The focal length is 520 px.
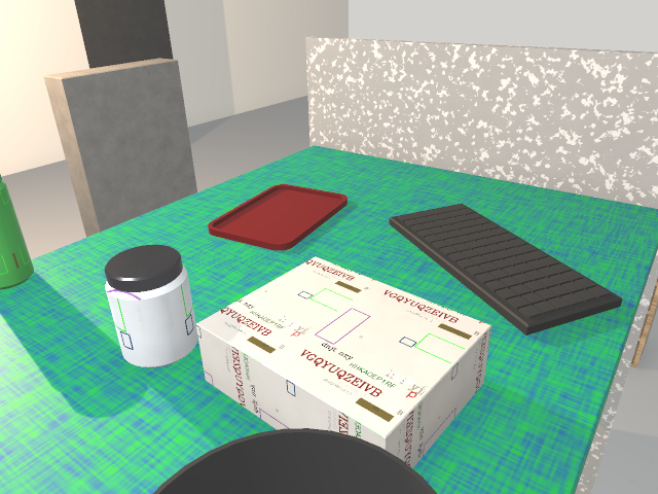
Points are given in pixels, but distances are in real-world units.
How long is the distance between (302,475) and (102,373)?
0.271m

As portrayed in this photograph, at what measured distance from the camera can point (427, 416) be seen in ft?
1.265

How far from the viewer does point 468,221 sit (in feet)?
2.451

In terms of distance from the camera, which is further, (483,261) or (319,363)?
(483,261)

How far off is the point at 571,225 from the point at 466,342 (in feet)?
1.427

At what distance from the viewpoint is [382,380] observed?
386 mm

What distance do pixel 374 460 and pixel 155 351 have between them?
272 millimetres

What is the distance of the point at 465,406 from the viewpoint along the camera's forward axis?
45.0 centimetres

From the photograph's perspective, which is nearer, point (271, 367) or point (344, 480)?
point (344, 480)

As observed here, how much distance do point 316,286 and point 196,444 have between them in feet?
0.578

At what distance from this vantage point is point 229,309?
1.559 feet

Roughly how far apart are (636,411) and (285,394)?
1.333 m

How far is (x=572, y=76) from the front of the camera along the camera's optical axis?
811mm

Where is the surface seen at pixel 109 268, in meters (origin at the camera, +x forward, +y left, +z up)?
(0.474, 0.201, -0.019)

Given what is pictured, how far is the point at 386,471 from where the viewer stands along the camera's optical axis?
295 millimetres

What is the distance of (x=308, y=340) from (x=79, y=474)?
203 millimetres

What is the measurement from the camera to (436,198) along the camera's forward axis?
87.5 centimetres

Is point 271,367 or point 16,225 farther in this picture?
point 16,225

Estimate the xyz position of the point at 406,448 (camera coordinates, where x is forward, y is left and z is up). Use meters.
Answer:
(0.372, -0.056, -0.144)

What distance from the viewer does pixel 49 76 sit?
6.325 feet

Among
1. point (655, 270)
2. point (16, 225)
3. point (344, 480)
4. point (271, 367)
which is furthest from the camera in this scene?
point (655, 270)

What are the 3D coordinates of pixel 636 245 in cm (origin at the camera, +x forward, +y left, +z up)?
(70.6, -42.0, 0.2)

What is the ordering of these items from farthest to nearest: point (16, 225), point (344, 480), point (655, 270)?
point (655, 270) > point (16, 225) > point (344, 480)
